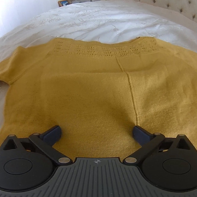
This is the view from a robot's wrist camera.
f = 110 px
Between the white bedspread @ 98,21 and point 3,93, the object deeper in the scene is the white bedspread @ 98,21.
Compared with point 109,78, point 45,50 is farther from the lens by 67 millimeters.
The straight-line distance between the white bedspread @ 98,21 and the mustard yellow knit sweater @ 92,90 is 329 millimeters.
